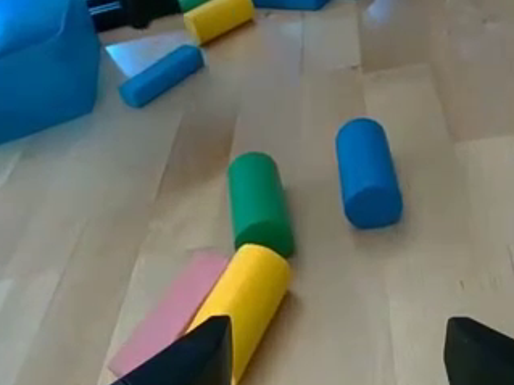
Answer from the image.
Which direction in the image, down or up, should the yellow cylinder at pixel (x=250, y=289) be moved toward the green cylinder at pixel (x=261, y=223)? Up
Is the blue cylinder at pixel (x=373, y=198) narrow enough to fit between the fingers when they open to 10 mm? No
in the frame, does the pink block at pixel (x=161, y=327) sit left or right of the blue cylinder at pixel (x=373, y=198)? Left
